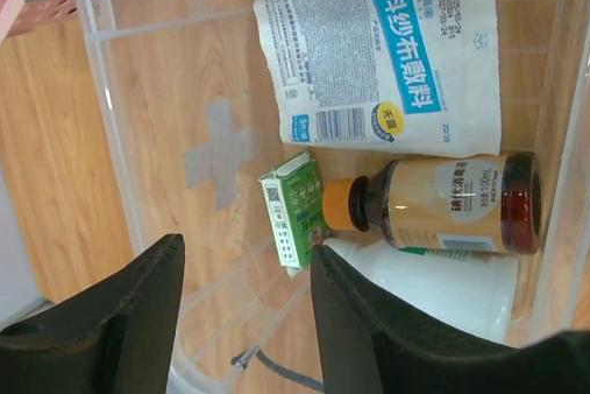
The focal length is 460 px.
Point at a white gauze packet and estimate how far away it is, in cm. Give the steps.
Pixel: (382, 51)
Opposite edges: (263, 50), (496, 37)
Span in the image = √((496 - 263)² + (50 - 37)²) = 233 px
Actual span ≈ 11.2 cm
Depth = focal length × actual span / span in the image = 460 × 11.2 / 233 = 22.1 cm
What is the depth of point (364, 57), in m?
0.219
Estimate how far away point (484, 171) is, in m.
0.194
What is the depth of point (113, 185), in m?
0.410
